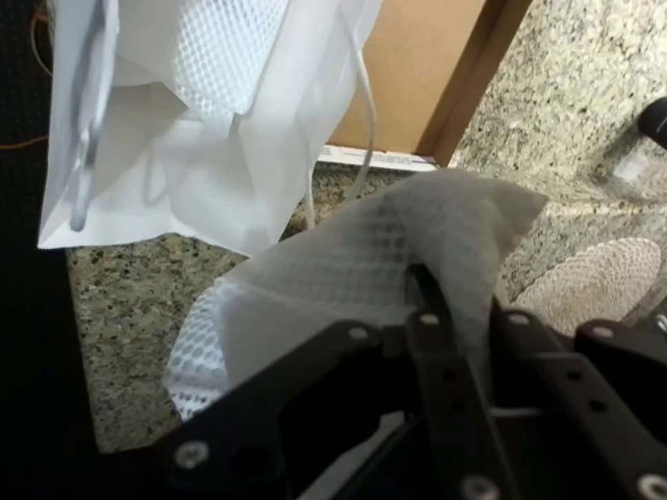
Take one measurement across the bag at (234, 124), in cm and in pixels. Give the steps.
Physical size ≈ 16.0 cm
Edges: (49, 119), (335, 128)
Size in the image = √((335 − 49)² + (128 − 119)²) = 286 px
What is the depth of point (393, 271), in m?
0.17
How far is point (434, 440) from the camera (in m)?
0.08
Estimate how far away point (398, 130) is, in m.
0.71
